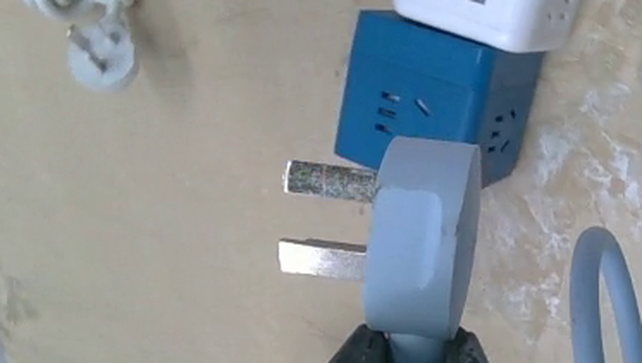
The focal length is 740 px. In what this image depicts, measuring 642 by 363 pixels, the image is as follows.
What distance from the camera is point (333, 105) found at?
37.3 centimetres

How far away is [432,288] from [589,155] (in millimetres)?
202

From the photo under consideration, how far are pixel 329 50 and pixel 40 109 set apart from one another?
0.230 metres

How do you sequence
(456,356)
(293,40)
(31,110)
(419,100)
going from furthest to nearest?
(31,110), (293,40), (419,100), (456,356)

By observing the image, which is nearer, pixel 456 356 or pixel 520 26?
pixel 456 356

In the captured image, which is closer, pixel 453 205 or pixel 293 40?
pixel 453 205

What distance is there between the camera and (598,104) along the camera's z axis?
29.3cm

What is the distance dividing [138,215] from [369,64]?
0.783 ft

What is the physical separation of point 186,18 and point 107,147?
10.8 cm

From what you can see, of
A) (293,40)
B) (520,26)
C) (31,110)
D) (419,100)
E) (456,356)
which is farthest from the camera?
(31,110)

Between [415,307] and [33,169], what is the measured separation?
1.488 feet

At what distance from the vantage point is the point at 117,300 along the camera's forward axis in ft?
1.667

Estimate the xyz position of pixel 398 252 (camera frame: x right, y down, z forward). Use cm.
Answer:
(1.3, 1.2, 12.4)

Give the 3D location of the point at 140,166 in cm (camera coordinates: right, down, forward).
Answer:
(-10.4, -0.8, 46.7)

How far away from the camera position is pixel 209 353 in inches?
18.36

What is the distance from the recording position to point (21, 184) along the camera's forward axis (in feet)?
1.775

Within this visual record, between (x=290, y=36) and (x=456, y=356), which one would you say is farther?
(x=290, y=36)

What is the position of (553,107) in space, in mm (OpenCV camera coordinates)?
(99, -32, 304)

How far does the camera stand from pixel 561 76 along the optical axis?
0.982 feet

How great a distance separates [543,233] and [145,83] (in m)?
0.247

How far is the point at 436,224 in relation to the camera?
0.122 meters

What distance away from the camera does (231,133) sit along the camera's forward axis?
1.368 ft

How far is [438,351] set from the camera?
0.417 feet
